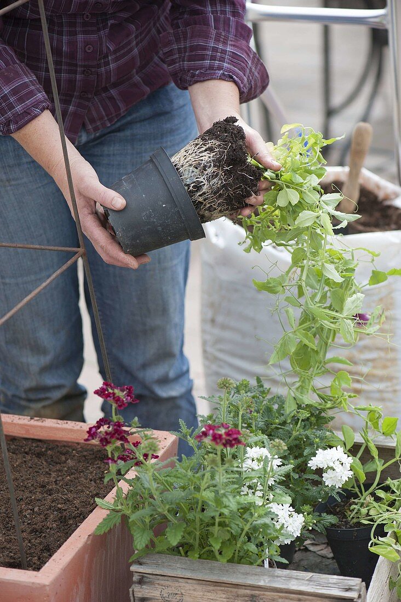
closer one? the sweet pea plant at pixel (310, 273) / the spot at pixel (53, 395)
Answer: the sweet pea plant at pixel (310, 273)
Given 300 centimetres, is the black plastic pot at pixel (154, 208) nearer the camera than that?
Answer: yes
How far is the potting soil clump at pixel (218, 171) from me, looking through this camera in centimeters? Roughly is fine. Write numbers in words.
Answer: one hundred twenty-three centimetres
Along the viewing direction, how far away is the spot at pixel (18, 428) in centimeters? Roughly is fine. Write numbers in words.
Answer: one hundred forty-five centimetres
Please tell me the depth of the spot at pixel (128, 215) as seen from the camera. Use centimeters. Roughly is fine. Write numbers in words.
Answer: one hundred twenty-four centimetres
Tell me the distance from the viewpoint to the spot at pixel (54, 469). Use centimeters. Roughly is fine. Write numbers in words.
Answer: one hundred thirty-six centimetres
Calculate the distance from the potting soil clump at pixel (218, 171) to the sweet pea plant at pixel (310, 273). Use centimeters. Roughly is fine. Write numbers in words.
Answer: eighteen centimetres
